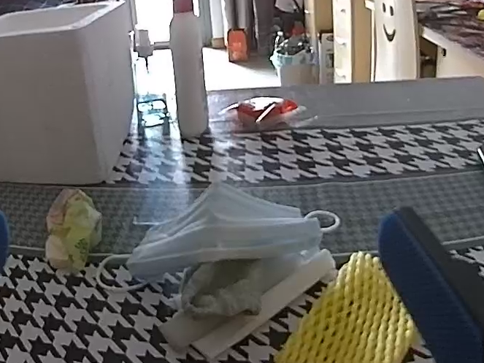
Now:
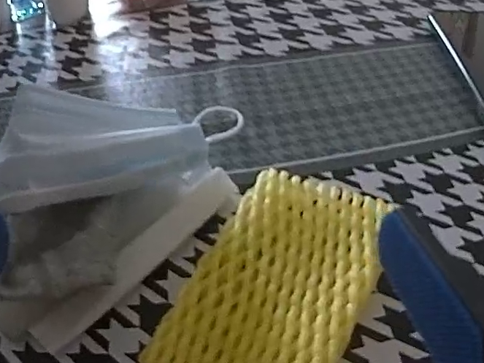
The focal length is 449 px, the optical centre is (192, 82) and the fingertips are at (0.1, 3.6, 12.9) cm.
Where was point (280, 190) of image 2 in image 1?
[365, 265]
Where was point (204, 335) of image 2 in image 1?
[316, 346]
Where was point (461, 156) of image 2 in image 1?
out of view
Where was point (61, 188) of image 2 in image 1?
[235, 249]
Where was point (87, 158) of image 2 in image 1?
[252, 232]
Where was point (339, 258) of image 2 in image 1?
[402, 307]
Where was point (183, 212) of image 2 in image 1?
[299, 277]
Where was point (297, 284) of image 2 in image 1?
[375, 320]
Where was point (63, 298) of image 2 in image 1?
[231, 318]
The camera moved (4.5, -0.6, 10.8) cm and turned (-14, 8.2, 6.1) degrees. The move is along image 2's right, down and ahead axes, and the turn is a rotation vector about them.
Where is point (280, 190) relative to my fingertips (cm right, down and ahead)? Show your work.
In image 1: (365, 265)
Lens distortion: too large to triangulate
Estimated depth ≈ 19.7 cm
Right of the camera ≈ 4.0 cm
Down from the camera ≈ 4.9 cm
Offset = (right, down, depth) − fingertips = (4.0, 4.9, 19.7) − (0.1, 3.6, 12.9) = (3.9, 1.3, 6.8) cm
Between the fingers? no
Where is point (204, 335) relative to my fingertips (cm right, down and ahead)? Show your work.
In image 1: (316, 346)
Lens distortion: too large to triangulate
Estimated depth ≈ 14.2 cm
Right of the camera ≈ 0.4 cm
Down from the camera ≈ 9.0 cm
Offset = (right, down, depth) − fingertips = (0.4, 9.0, 14.2) − (0.1, 3.6, 12.9) = (0.3, 5.4, 1.3) cm
Between the fingers? no
